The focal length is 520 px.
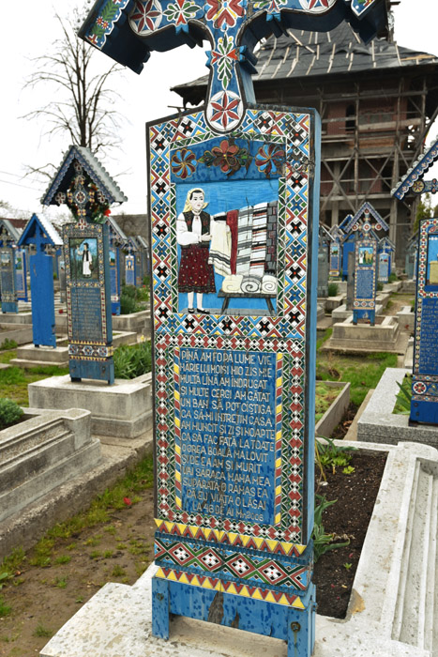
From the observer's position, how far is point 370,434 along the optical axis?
6059 millimetres

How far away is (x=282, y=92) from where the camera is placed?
34188 millimetres

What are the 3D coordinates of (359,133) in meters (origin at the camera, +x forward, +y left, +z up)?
(33.44, -9.04, 12.50)

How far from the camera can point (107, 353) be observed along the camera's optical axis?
7008 millimetres

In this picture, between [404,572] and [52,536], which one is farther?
[52,536]

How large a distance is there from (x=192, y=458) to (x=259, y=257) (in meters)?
1.05

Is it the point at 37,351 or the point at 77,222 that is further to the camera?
the point at 37,351

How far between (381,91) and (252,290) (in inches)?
1373

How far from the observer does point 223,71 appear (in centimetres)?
238

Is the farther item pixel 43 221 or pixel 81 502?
pixel 43 221

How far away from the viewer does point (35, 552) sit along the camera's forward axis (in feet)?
14.6

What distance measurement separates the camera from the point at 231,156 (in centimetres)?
239

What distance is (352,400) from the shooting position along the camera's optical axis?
8617 mm

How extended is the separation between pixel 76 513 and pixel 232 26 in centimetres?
445

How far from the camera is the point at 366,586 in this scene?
2979 millimetres

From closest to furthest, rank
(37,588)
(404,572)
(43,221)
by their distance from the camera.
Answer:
(404,572), (37,588), (43,221)

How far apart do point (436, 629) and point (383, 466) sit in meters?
1.73

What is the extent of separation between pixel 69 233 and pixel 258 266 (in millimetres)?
5530

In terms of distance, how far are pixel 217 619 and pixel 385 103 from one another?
1418 inches

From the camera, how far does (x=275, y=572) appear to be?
95.8 inches

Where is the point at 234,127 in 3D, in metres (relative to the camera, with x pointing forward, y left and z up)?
(2.35, -0.07, 0.91)

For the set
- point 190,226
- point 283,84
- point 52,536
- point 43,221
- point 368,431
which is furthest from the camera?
point 283,84

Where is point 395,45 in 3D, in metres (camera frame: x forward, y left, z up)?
(34.06, -11.54, 18.51)
